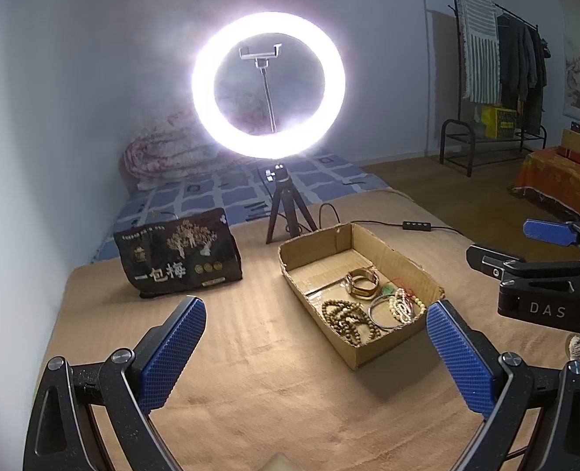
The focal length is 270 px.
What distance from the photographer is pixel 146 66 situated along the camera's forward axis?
1161 mm

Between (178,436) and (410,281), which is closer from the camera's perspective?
(178,436)

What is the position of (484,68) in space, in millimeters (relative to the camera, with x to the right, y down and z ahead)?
(1430, -1252, 1334)

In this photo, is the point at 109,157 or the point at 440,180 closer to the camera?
the point at 109,157

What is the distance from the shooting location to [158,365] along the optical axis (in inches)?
3.02

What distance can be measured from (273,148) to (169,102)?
125.0 centimetres

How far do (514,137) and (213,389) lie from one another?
8.783 ft

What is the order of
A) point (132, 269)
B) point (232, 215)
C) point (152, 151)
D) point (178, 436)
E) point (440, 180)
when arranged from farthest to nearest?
point (440, 180), point (152, 151), point (232, 215), point (132, 269), point (178, 436)

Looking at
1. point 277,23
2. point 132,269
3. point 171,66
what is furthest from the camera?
point 171,66

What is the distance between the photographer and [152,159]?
3.501ft

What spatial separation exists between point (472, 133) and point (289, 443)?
1.987m

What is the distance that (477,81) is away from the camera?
1.384 m

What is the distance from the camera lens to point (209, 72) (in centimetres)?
37.4

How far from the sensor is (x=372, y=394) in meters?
0.287

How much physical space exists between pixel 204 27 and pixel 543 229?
1710mm

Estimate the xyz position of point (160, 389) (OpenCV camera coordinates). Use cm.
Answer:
(-4.6, 5.3, 7.4)

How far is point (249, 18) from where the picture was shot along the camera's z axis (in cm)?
32.3

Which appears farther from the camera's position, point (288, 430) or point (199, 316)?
point (288, 430)

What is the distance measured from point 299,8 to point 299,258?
164.7 cm

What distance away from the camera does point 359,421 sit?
259 millimetres

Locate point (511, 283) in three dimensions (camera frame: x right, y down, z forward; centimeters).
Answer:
(11.3, 2.7, 10.3)

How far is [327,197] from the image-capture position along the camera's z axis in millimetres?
813

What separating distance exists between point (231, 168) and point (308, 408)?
3.595 ft
